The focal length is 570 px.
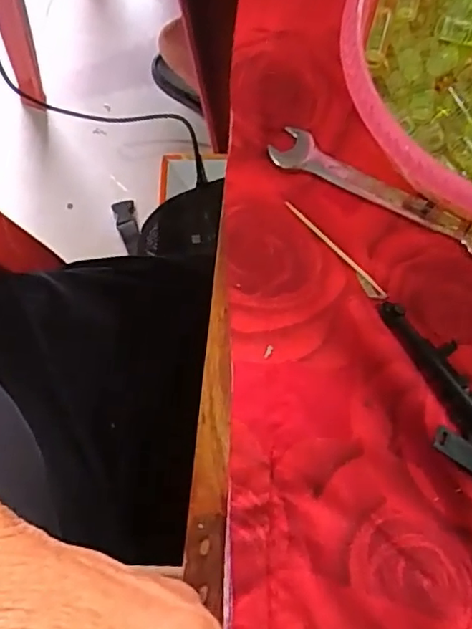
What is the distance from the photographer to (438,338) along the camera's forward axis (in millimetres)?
253

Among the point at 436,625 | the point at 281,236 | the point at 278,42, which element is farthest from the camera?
the point at 278,42

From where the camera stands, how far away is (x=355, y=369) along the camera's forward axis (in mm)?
250

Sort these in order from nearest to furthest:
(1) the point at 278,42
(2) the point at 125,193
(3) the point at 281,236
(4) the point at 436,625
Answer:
(4) the point at 436,625
(3) the point at 281,236
(1) the point at 278,42
(2) the point at 125,193

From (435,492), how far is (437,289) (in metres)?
0.089

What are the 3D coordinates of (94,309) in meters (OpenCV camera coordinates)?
(-0.084, -0.003, 0.344)

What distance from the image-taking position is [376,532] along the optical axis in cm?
23.3

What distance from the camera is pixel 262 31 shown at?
0.953 ft

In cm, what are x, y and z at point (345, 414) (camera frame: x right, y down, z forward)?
(4.7, 4.3, 24.3)

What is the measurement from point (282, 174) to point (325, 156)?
0.022 m

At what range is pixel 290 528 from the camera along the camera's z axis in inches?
9.28

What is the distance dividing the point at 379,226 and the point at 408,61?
0.073m

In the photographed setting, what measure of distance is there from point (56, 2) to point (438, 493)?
2.860 feet

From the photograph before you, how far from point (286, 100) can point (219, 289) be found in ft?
0.334

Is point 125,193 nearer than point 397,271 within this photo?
No

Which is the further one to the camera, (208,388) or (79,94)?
(79,94)

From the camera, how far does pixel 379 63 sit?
9.97 inches

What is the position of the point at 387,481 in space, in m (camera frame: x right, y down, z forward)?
(0.063, 0.070, 0.240)

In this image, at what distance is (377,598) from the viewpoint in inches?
8.91

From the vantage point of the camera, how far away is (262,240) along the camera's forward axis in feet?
0.856

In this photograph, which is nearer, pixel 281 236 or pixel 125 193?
pixel 281 236

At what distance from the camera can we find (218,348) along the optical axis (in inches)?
10.15

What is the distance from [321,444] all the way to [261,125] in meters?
0.155
